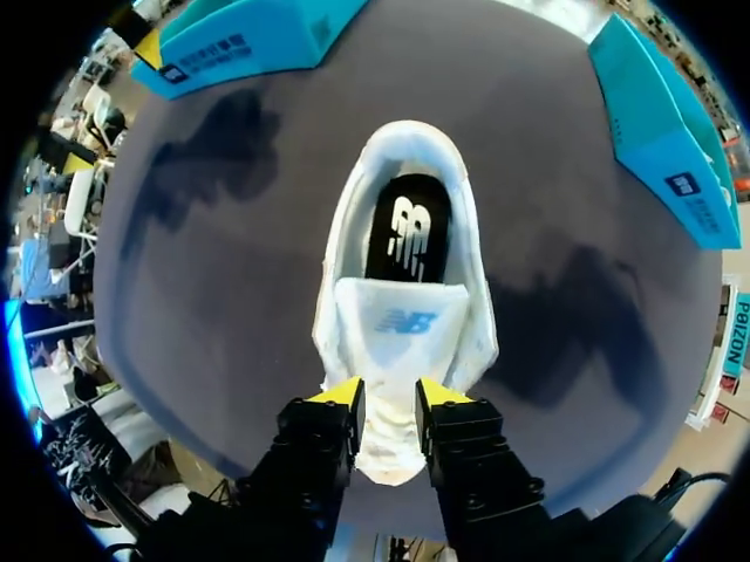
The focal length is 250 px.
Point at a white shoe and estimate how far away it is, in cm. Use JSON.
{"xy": [381, 322], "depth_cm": 11.4}
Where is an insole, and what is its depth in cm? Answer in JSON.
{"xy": [407, 251], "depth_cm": 17.4}
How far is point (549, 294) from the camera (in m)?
0.214
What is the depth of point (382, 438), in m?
0.147
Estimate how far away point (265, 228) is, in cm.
22.5
